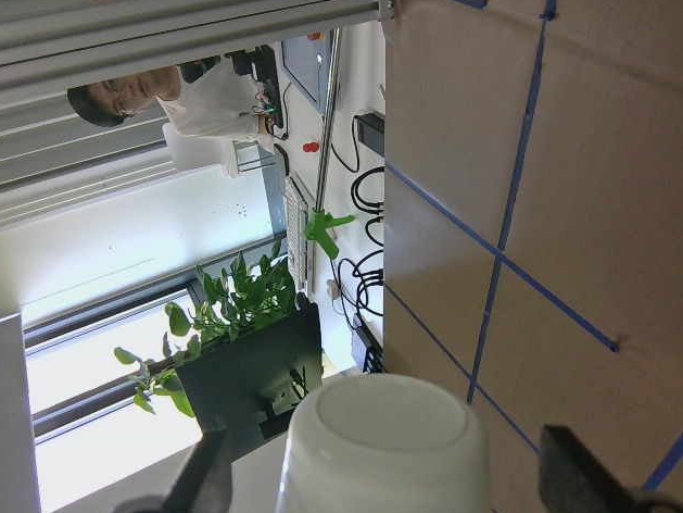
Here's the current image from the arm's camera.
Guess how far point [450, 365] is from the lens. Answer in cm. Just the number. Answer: 77.4
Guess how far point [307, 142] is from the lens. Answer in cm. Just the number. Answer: 117.0
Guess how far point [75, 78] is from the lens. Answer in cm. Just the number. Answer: 44.6
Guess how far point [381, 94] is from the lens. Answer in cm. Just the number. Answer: 80.8
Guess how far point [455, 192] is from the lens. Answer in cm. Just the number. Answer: 60.0
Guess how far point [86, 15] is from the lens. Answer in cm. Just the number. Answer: 42.9
